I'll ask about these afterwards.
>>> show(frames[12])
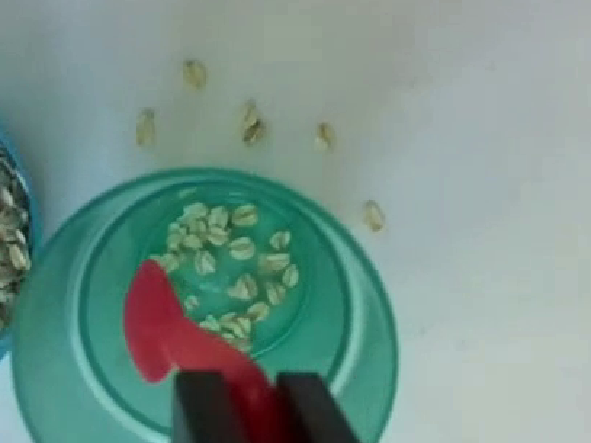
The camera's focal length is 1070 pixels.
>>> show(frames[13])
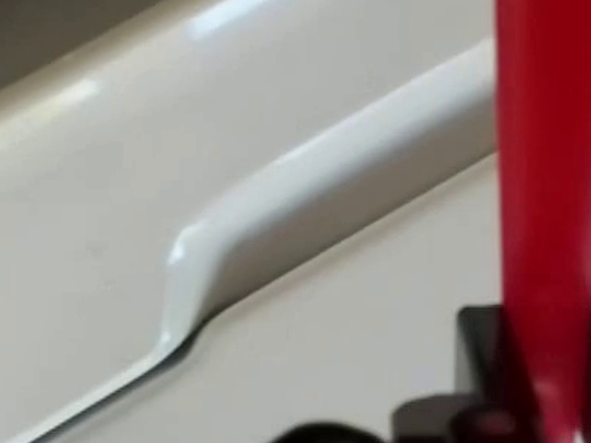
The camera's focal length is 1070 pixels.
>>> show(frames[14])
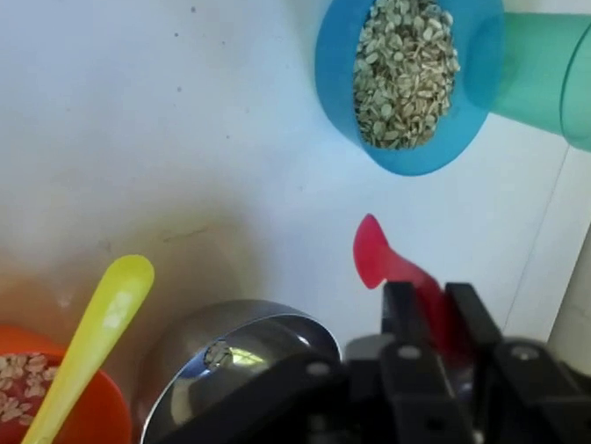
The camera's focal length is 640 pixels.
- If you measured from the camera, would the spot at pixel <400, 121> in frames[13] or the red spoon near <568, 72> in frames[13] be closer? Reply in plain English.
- Comparing the spot at pixel <400, 121> in frames[13] with the red spoon near <568, 72> in frames[13], the nearer to the camera is the red spoon near <568, 72> in frames[13].
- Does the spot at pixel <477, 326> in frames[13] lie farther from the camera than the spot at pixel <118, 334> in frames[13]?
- nope
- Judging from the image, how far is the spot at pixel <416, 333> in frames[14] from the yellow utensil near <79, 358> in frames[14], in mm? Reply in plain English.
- Going straight from the spot at pixel <416, 333> in frames[14] to the yellow utensil near <79, 358> in frames[14] covers 170 millimeters.
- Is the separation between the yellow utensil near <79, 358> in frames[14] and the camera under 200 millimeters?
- nope
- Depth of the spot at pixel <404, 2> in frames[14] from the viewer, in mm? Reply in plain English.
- The camera is separated from the spot at pixel <404, 2> in frames[14] by 369 millimeters.
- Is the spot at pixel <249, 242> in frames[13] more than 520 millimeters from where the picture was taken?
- nope
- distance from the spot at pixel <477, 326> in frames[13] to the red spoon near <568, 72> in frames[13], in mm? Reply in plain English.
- Going straight from the spot at pixel <477, 326> in frames[13] to the red spoon near <568, 72> in frames[13] covers 42 millimeters.
